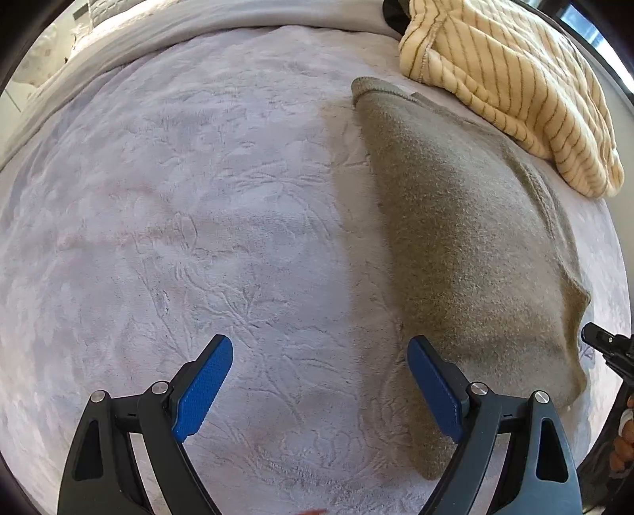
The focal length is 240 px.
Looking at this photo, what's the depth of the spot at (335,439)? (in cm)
12.3 cm

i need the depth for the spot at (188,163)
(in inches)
6.4 in

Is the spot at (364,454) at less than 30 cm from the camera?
Yes

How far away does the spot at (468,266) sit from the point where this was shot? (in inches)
4.7 in

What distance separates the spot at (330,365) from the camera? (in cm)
13.7 cm

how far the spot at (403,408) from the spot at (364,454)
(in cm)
4.0 cm

